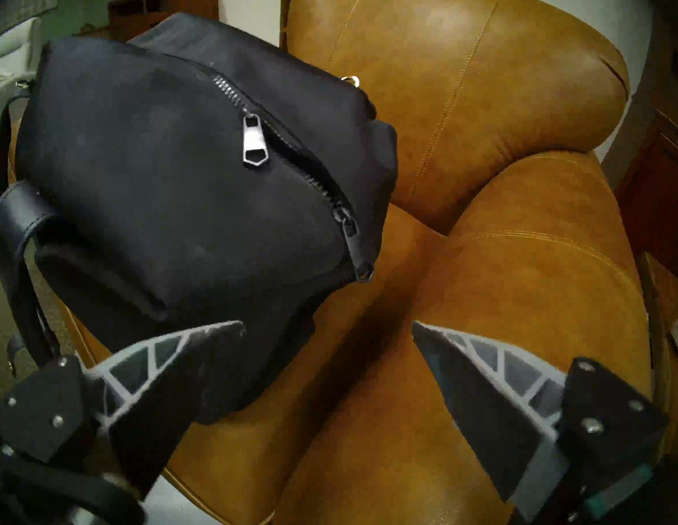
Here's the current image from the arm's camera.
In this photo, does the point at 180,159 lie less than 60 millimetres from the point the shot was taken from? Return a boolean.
false
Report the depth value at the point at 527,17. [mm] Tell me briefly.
Depth: 390 millimetres.
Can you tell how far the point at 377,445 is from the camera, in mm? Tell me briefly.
Depth: 163 millimetres.
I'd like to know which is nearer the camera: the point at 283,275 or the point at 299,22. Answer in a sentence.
The closer one is the point at 283,275.
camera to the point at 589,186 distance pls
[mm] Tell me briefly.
Maybe 367 millimetres.
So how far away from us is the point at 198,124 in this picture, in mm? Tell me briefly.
143 millimetres, roughly.
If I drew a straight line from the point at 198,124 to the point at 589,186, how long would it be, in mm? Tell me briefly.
Roughly 510 millimetres in a straight line.
